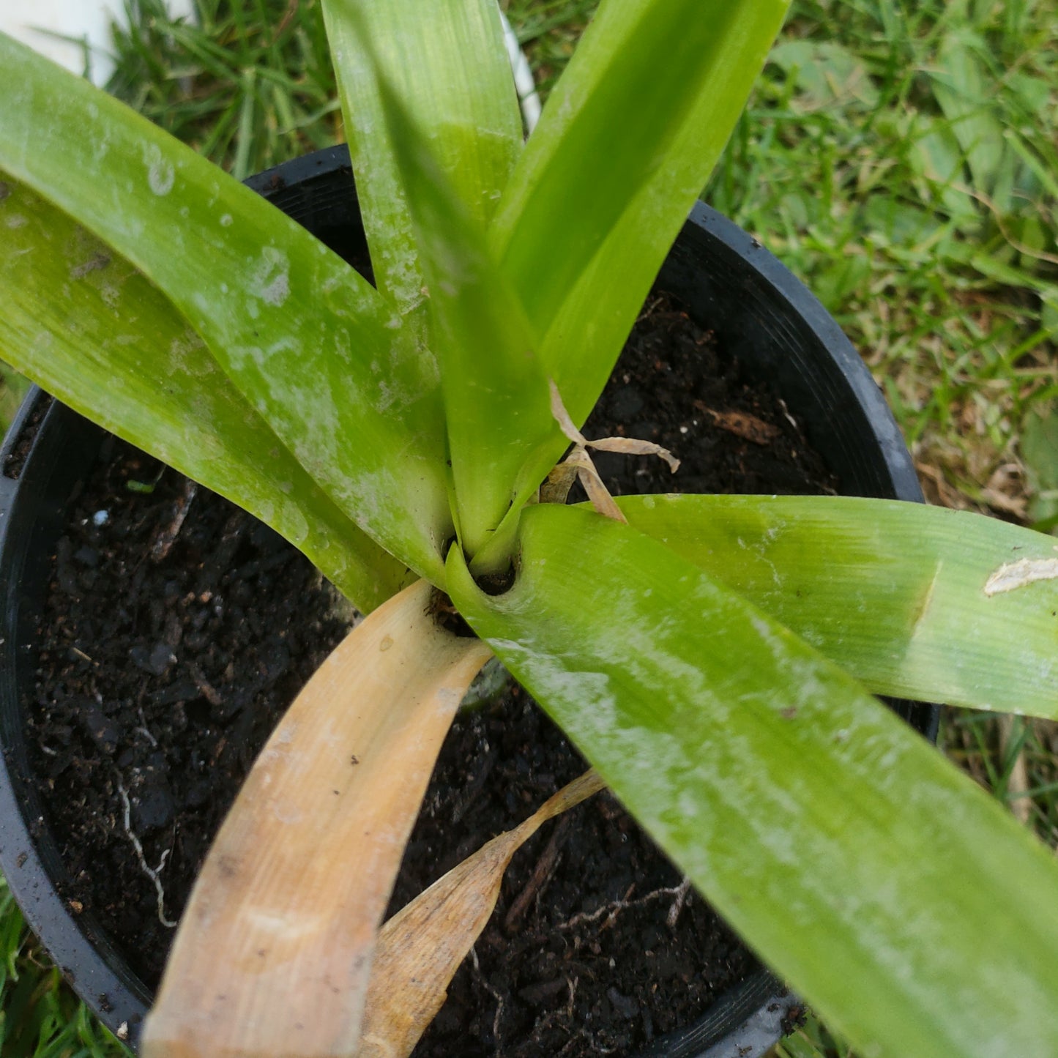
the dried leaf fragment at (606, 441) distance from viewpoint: 292 millimetres.
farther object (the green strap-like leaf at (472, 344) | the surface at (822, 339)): The surface at (822, 339).
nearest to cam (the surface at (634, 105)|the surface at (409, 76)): The surface at (634, 105).
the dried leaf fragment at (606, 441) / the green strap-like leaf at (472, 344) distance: 62 millimetres.
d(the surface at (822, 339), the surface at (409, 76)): 150 millimetres.
